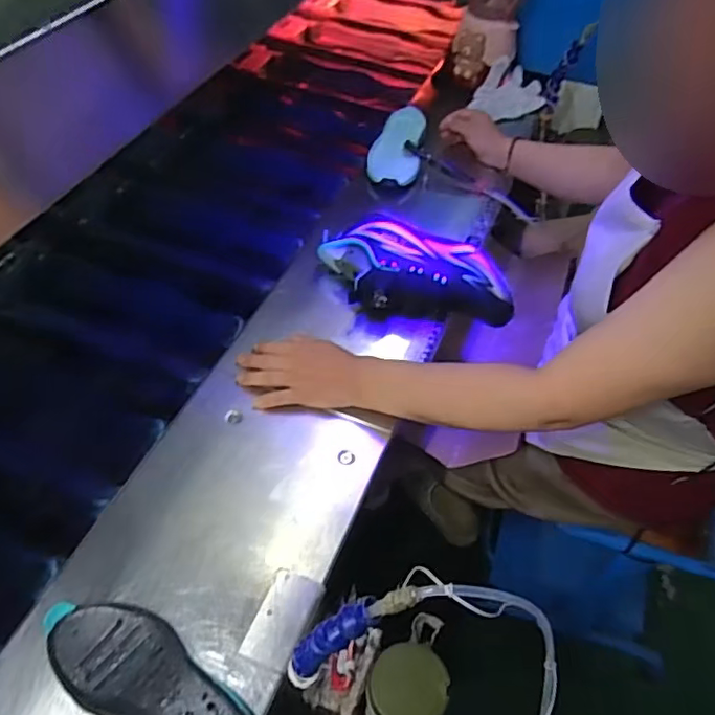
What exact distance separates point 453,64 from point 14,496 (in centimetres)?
109.3

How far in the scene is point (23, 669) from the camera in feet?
1.700

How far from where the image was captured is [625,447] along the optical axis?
0.711 metres

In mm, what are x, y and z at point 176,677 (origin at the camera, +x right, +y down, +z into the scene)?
(-154, 272, 502)

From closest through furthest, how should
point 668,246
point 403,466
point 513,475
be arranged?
point 668,246
point 513,475
point 403,466

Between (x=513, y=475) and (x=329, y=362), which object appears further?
(x=513, y=475)

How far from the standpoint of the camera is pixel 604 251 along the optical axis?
2.113 feet

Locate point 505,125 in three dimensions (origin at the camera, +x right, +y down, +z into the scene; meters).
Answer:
(0.296, -0.462, 1.224)

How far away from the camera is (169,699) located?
19.24 inches

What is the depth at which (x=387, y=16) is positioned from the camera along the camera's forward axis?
1683mm

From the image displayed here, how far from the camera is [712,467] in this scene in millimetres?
652

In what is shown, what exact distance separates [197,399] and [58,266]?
0.377 metres

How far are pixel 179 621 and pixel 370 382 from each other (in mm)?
319

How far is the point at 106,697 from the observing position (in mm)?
492

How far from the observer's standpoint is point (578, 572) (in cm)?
116.0

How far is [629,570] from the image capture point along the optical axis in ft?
3.743

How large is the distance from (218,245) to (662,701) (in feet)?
4.269

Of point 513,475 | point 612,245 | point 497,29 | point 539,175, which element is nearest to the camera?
point 612,245

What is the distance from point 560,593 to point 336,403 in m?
0.749

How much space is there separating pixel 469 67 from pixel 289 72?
49.6 cm

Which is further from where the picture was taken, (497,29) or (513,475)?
(497,29)

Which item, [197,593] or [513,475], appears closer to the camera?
[197,593]

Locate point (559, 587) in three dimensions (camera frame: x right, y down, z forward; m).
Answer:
(0.402, 0.459, 1.165)
